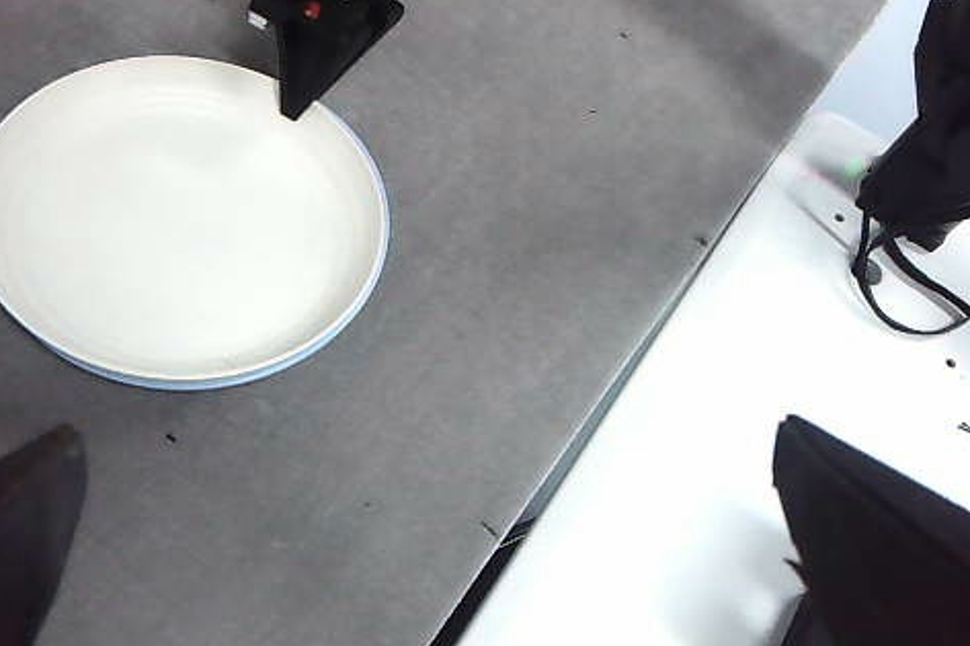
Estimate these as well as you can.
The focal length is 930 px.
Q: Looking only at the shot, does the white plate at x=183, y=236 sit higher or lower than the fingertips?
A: In the shot, the white plate at x=183, y=236 appears higher than the fingertips.
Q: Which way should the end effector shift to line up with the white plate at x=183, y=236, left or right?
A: Left, judging by the image.
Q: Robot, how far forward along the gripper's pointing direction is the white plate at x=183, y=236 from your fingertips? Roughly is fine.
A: Approximately 36 cm.
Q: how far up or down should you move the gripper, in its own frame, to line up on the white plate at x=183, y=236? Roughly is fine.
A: The gripper should go 11 cm down.
